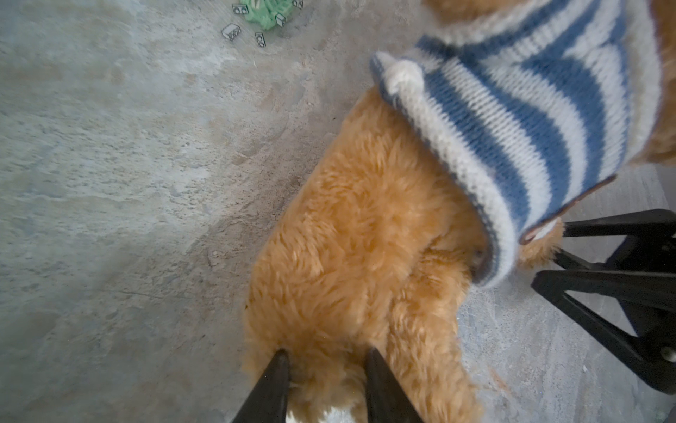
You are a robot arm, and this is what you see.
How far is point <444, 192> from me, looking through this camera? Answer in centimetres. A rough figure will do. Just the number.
9
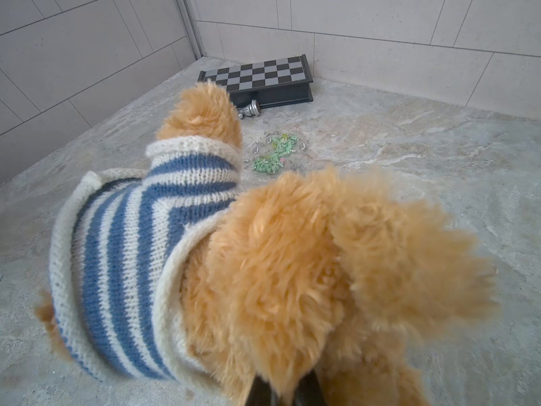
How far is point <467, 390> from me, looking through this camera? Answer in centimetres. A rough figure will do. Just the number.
18
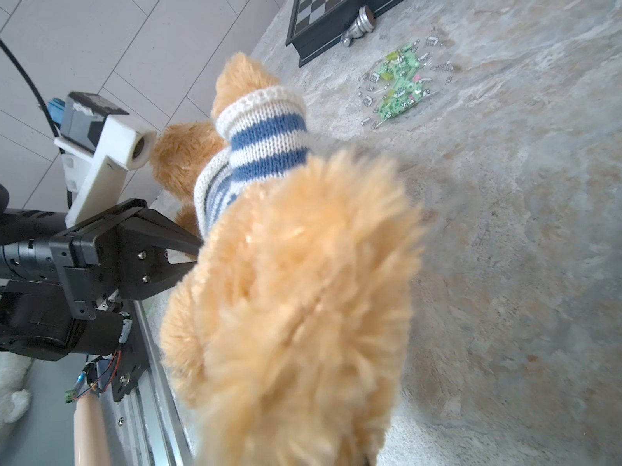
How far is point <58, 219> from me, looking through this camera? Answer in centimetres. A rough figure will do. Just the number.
21
